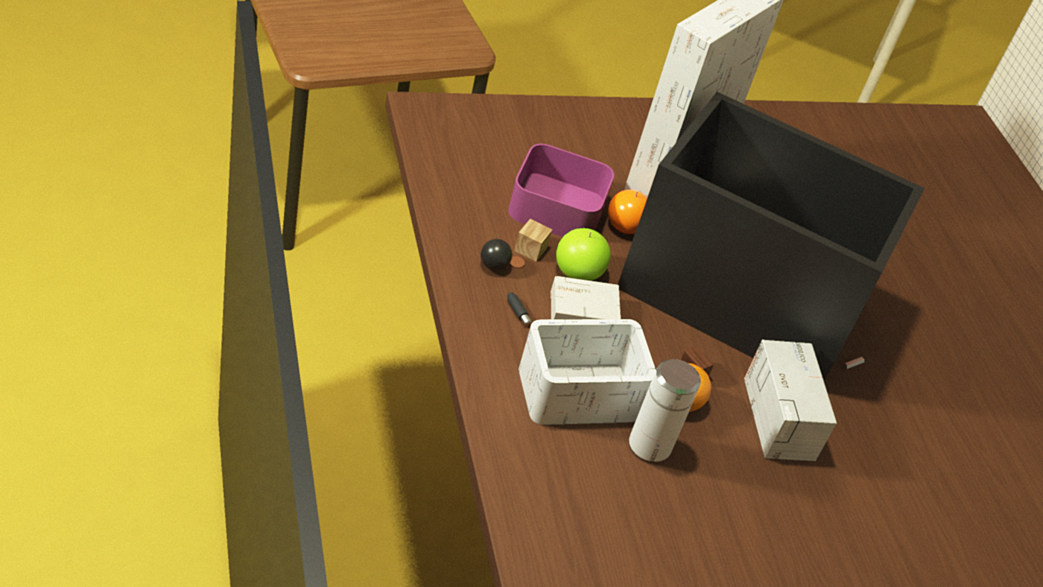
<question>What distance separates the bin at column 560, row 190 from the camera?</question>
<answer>1.90 m</answer>
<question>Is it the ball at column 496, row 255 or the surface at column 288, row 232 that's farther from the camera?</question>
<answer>the surface at column 288, row 232</answer>
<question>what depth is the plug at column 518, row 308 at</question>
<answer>1.70 m</answer>
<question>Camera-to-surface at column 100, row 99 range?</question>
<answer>3.06 m</answer>
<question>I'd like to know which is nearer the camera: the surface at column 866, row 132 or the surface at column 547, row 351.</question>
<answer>the surface at column 547, row 351</answer>
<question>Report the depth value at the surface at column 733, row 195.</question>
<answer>1.62 m</answer>
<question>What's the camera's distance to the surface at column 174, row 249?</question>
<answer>2.77 m</answer>
